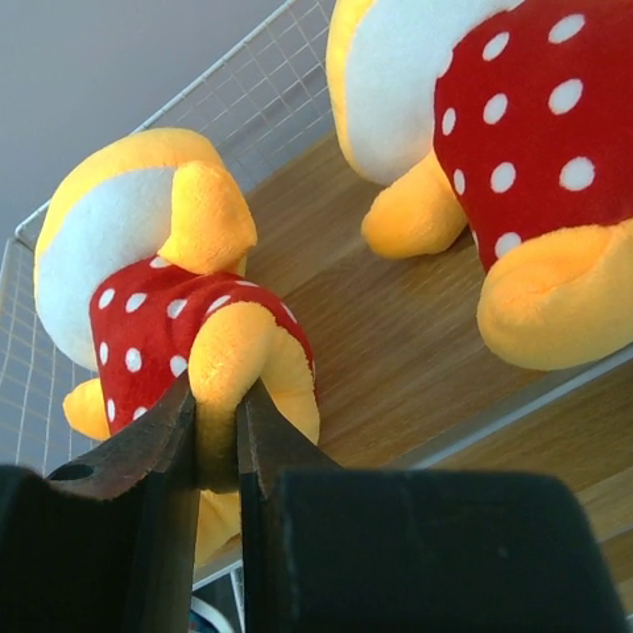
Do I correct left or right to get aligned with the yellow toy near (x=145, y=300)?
left

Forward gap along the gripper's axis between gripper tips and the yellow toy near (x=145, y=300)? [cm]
2.9

